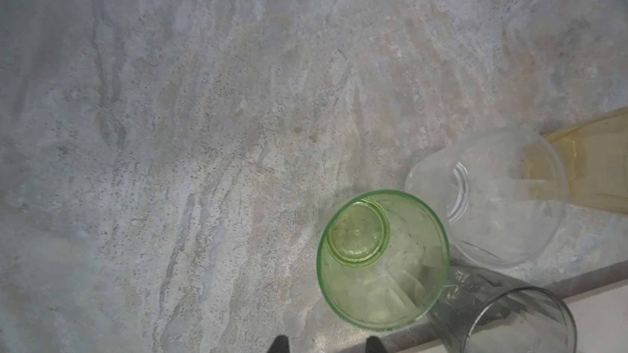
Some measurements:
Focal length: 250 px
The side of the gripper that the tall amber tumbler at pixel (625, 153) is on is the right.
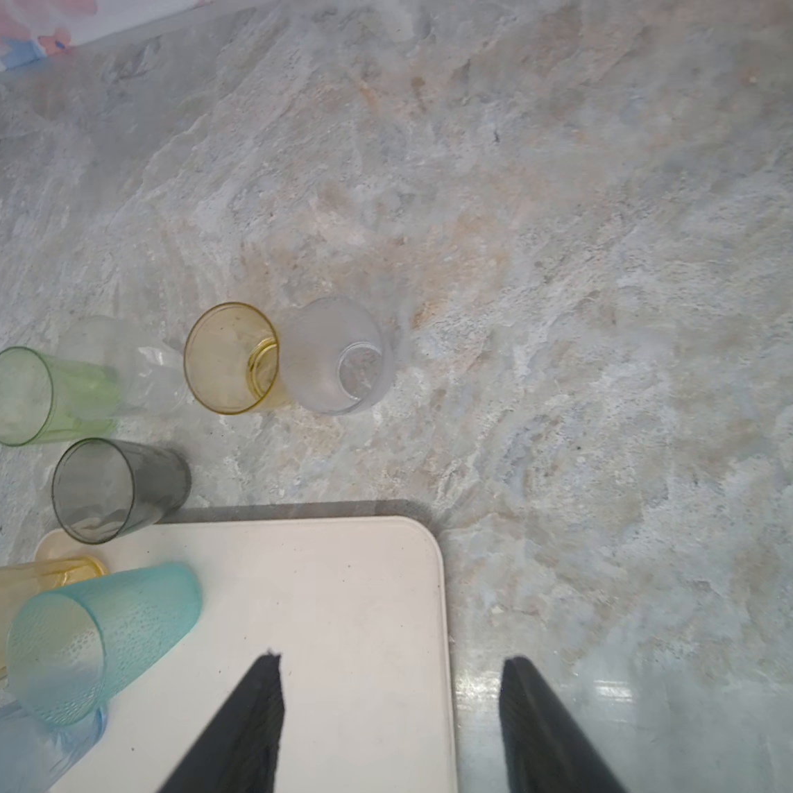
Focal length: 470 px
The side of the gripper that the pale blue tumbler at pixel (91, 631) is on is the left.
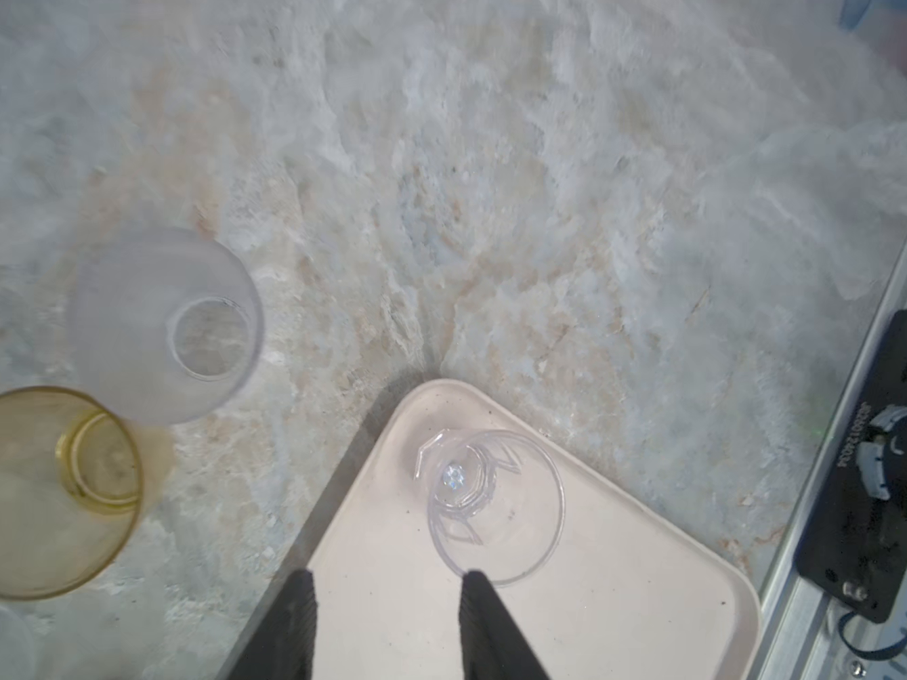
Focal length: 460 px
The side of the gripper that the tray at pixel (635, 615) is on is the right.
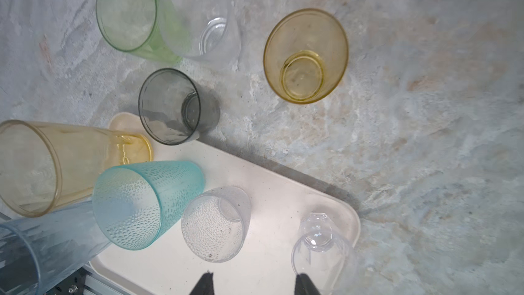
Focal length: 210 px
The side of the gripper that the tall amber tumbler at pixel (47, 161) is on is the left.
